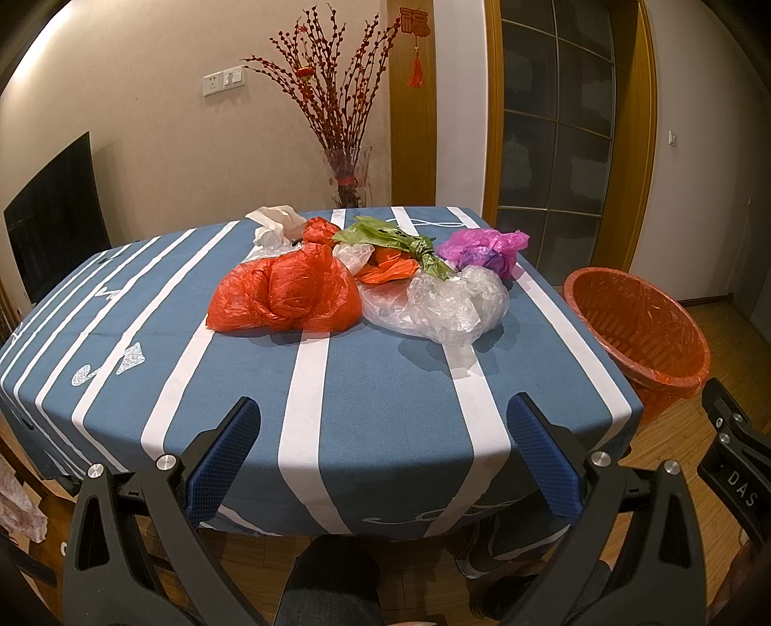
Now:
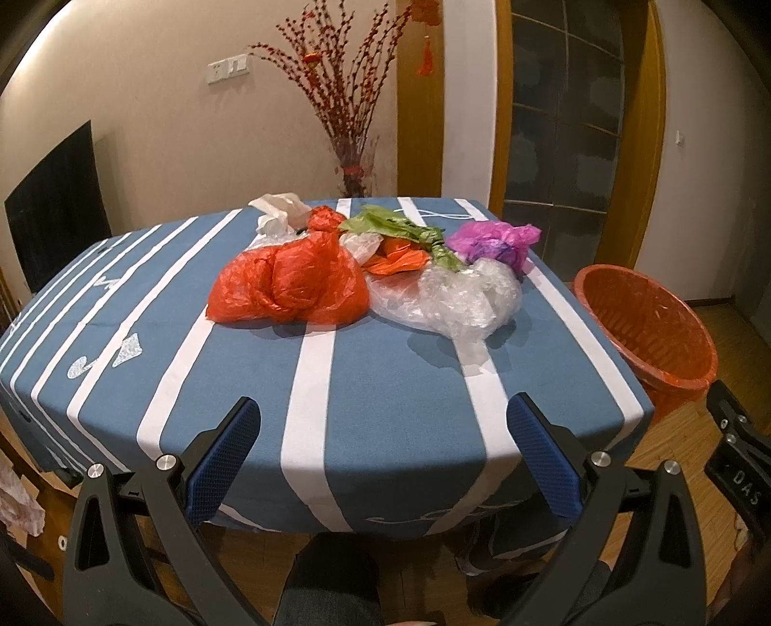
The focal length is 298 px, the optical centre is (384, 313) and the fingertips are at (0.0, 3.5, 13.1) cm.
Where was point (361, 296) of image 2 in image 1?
[354, 305]
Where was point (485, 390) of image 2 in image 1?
[473, 392]
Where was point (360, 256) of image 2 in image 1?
[352, 266]
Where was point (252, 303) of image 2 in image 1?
[250, 313]
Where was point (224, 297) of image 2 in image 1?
[224, 307]
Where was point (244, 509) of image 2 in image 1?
[244, 510]
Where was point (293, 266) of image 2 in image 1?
[288, 276]
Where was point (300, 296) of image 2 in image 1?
[295, 305]
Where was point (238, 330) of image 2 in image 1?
[237, 338]
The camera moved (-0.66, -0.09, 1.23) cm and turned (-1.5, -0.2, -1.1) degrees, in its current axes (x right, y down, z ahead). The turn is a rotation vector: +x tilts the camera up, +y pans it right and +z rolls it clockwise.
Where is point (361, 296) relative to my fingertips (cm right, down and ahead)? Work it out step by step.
Same point in image 1: (354, 305)
Lens distortion: small
Corrected for the turn = (354, 305) rotated by (1.5, 0.2, 1.1) degrees = (355, 297)
Disparity in x = 355 − 361 = -6 px, too small to triangulate
Estimated depth ≈ 27.8 cm
Right of the camera = (x − centre x) × depth ÷ focal length = (361 − 384) × 27.8 ÷ 298 = -2.1 cm
Down from the camera = (y − centre y) × depth ÷ focal length = (296 − 313) × 27.8 ÷ 298 = -1.6 cm
From the fingertips = (right, down, depth) − fingertips = (-2.1, -1.6, 27.8) − (0.0, 3.5, 13.1) = (-2.1, -5.1, 14.7) cm
Between the fingers? no
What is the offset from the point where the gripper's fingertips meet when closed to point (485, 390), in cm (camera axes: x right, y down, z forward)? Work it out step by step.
Same point in image 1: (473, 392)
Lens distortion: too large to triangulate
Estimated depth ≈ 21.2 cm
Right of the camera ≈ 7.7 cm
Down from the camera ≈ 5.9 cm
From the fingertips = (right, down, depth) − fingertips = (7.7, 5.9, 21.2) − (0.0, 3.5, 13.1) = (7.7, 2.4, 8.1) cm
Between the fingers? no
